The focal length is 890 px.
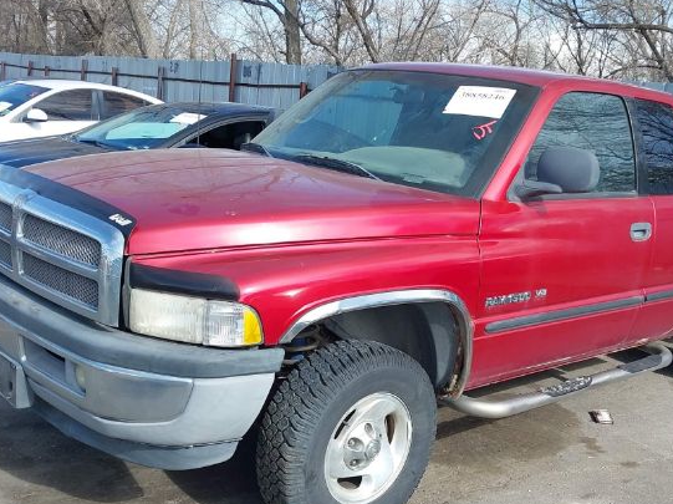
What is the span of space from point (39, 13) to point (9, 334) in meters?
36.2

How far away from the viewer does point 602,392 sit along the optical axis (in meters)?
5.86

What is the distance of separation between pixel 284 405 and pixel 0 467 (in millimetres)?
1610

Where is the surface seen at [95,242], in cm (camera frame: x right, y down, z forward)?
(-86, -3, 325)

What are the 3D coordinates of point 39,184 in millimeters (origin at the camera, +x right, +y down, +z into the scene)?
(-1203, -269, 3724)

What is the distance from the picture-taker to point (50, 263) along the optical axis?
3.49 metres

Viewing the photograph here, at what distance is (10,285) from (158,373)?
41.6 inches

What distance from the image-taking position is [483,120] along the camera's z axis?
421 centimetres

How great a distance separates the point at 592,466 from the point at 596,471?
6cm

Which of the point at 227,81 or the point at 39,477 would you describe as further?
the point at 227,81

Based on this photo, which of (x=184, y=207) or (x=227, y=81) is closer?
(x=184, y=207)

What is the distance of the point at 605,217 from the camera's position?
4.43m

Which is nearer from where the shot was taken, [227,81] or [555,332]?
[555,332]

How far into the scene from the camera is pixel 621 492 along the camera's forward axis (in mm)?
4283

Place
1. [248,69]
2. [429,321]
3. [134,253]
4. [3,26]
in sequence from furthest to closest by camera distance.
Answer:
[3,26]
[248,69]
[429,321]
[134,253]

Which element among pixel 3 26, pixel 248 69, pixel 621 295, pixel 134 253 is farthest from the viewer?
pixel 3 26

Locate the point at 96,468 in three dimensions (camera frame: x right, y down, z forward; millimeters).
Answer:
(-1110, 1005, 4161)

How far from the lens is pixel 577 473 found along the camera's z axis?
4.47m

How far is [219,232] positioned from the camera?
3.25 m

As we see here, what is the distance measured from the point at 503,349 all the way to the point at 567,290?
0.49 meters

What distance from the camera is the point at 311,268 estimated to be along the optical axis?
3302 millimetres

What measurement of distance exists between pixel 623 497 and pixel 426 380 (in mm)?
1334

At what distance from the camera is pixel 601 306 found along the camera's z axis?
4540 mm
